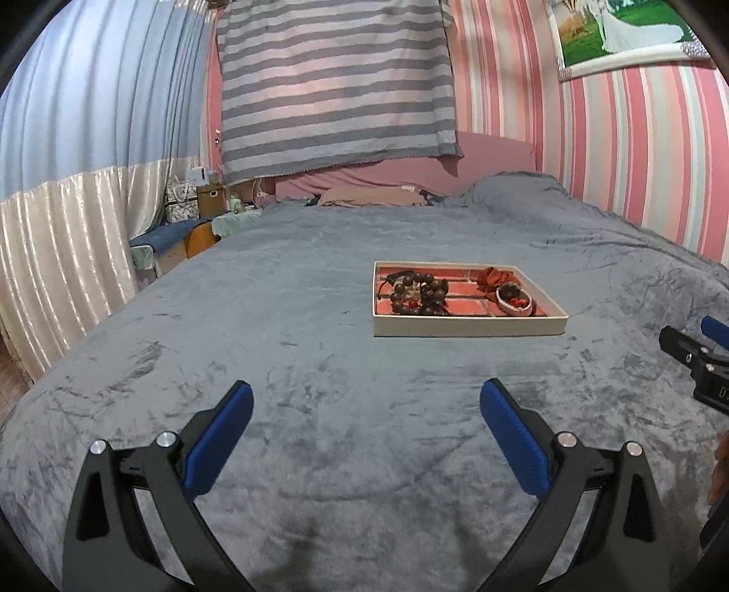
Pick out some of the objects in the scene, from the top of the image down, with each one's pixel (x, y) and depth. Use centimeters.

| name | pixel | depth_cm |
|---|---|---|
| pink pillow | [485, 155] | 175.4 |
| pink pillow | [348, 196] | 168.3 |
| brown storage box | [211, 199] | 192.1 |
| brown beaded bracelet | [414, 293] | 48.6 |
| small round white basket | [505, 307] | 45.5 |
| brown storage box | [553, 320] | 38.2 |

